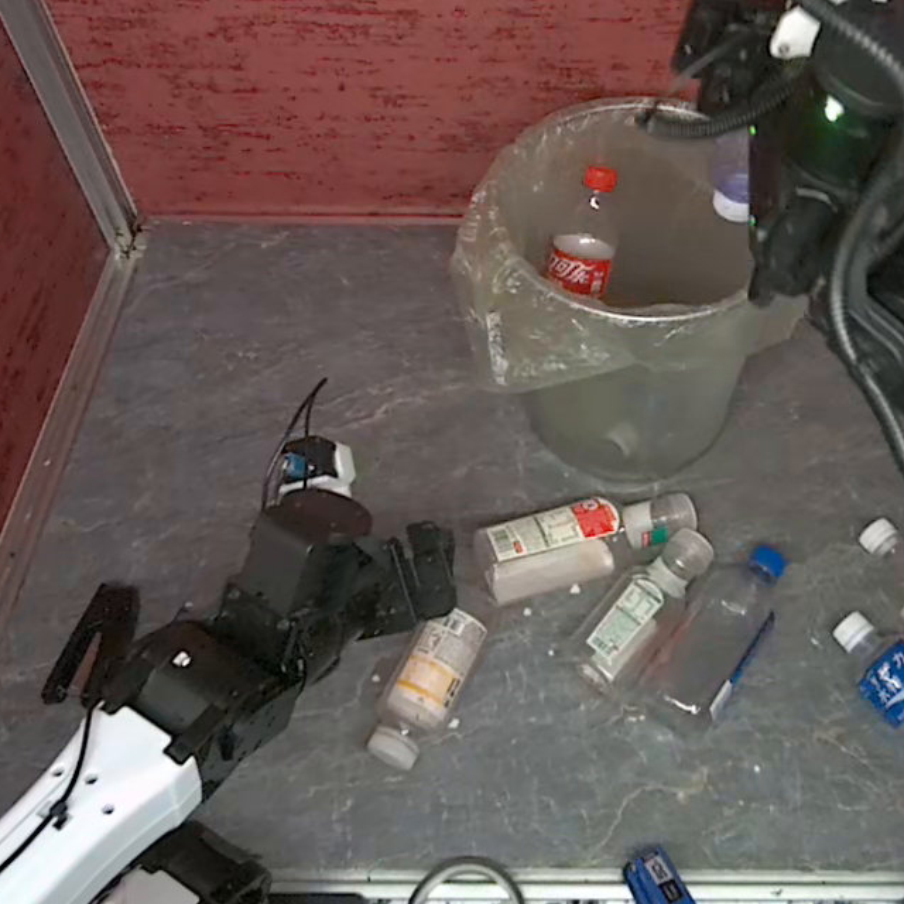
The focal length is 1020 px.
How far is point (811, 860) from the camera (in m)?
0.805
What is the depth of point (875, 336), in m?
0.445
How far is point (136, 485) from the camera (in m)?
1.017
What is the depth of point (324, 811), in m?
0.824
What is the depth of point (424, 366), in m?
1.105
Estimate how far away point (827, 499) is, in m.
1.007
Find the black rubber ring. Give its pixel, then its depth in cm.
(452, 862), 79.8 cm
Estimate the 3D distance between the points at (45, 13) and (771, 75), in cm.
85.1
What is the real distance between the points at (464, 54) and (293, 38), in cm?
17.9
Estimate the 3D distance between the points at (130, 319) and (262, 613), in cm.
66.1
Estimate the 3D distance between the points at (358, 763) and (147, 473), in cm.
36.8
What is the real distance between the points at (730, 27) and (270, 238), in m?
0.838
